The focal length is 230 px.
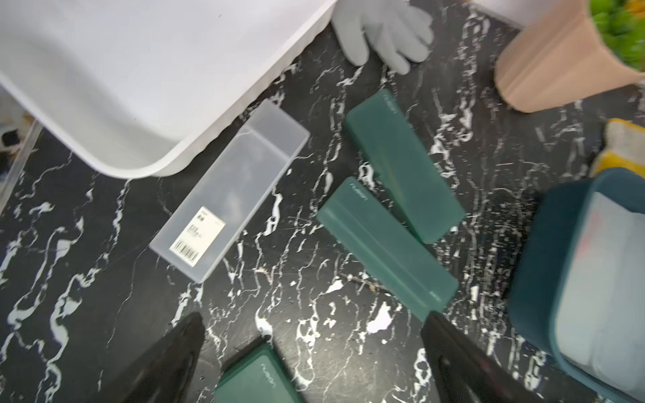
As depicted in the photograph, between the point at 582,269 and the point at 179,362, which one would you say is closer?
the point at 179,362

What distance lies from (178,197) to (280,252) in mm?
141

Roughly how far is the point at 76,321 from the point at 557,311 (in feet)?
1.77

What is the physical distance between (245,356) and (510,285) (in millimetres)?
382

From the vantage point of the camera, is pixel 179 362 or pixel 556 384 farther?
pixel 556 384

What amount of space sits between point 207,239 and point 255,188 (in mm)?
75

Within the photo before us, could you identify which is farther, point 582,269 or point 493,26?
point 493,26

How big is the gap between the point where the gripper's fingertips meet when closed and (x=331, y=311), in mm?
217

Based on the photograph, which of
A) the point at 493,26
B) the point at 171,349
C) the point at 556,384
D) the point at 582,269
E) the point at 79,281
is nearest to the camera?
the point at 171,349

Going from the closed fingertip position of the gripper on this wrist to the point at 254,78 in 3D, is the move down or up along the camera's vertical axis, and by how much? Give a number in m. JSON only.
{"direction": "up", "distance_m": 0.168}

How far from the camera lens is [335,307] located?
11.53 inches

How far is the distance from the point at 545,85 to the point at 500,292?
26.8cm

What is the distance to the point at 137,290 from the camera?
26.2cm

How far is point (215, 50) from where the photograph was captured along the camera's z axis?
0.979 ft

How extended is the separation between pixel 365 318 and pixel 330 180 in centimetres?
17.9

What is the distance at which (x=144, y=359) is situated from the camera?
7.1 centimetres

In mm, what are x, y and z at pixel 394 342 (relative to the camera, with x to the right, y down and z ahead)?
(106, 181, 299)

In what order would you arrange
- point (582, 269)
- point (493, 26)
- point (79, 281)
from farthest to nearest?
1. point (493, 26)
2. point (582, 269)
3. point (79, 281)

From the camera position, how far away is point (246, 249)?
28.5cm

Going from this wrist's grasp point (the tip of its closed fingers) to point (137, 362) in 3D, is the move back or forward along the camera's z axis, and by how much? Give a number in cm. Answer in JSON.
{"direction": "back", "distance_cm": 2.5}

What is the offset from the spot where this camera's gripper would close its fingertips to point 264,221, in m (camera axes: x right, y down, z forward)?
(-0.066, -0.020, 0.197)

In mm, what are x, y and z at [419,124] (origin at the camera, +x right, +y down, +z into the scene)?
(156, -101, 335)

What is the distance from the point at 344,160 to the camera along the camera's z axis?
12.38 inches

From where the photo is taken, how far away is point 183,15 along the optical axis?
0.30 meters

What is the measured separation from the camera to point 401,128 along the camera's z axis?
0.30m

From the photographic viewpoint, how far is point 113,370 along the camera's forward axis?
0.25 meters

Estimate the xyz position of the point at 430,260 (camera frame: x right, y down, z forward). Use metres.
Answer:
(0.148, 0.077, 0.289)
